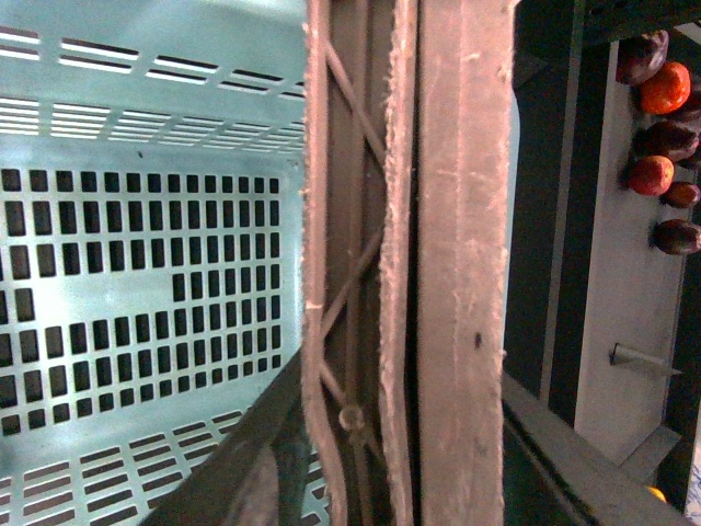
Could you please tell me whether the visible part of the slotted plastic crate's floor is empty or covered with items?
The part of the crate's floor that can be seen is empty.

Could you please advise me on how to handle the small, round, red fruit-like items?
Please pick them up one at a time with a light grip, so that they are not squashed or bruised.

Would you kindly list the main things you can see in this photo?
I can see a pale blue-green slotted plastic crate, a long pinkish-brown ridged object, several small red and dark red fruit-like items on a grey surface, and blurry dark gripper parts.

Can you tell how far the slotted floor seen at (144,285) is from the camera?
0.310 metres

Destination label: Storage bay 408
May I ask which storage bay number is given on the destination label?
Storage bay 408.

what is distance of point (265,106) to the camera
0.222 metres

Can you tell if the point seen at (460,275) is more than 0.1 metres away from the camera?
no

